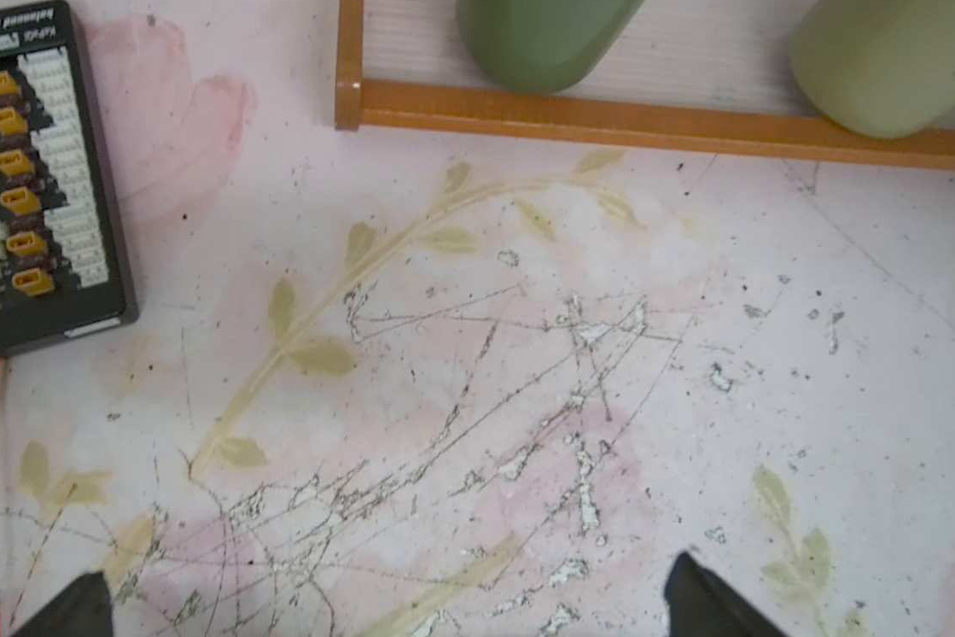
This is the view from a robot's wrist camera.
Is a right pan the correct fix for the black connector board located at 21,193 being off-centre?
no
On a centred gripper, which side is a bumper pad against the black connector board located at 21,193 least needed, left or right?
right
